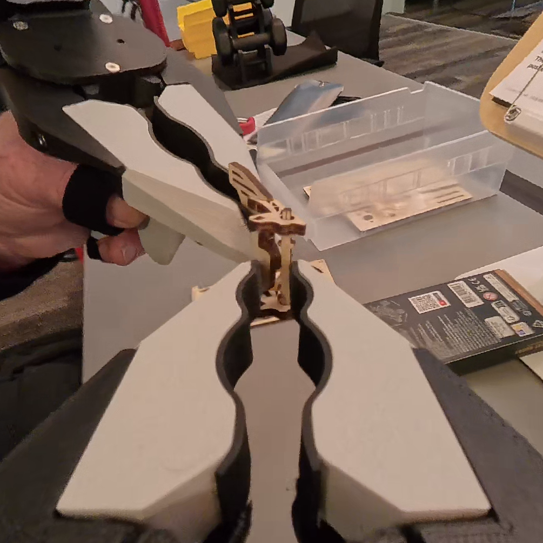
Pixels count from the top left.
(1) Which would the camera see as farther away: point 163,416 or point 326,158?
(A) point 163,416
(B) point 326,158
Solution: (B)
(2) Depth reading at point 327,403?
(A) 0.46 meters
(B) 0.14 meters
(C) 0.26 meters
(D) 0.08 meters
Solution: (D)
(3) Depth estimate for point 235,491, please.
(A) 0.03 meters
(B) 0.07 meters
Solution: (B)
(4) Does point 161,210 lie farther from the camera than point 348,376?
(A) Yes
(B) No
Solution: (A)
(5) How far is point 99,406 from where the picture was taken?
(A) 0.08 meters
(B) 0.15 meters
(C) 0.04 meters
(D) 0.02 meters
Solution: (A)
